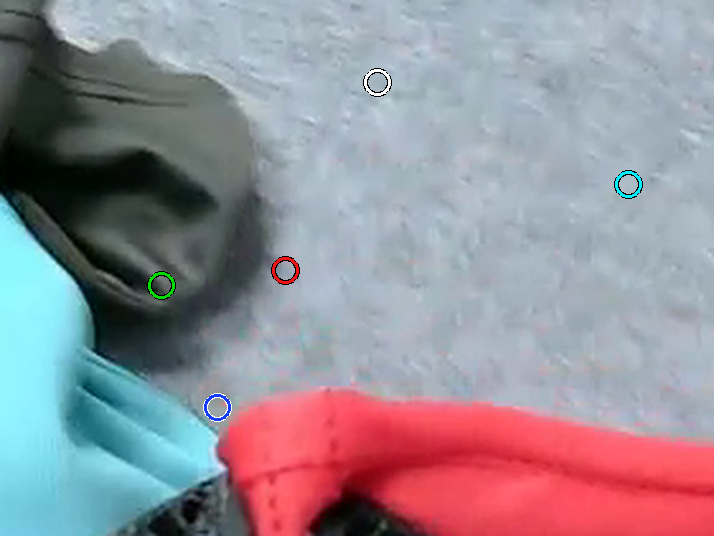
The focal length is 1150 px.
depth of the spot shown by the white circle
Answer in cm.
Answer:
roughly 39.8 cm
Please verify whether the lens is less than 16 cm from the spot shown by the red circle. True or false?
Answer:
false
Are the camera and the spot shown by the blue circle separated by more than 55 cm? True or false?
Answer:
false
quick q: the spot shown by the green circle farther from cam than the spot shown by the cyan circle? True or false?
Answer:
false
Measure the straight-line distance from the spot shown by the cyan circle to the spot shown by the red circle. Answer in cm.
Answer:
roughly 11.7 cm
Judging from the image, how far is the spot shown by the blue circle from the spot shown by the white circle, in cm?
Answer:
roughly 13.9 cm
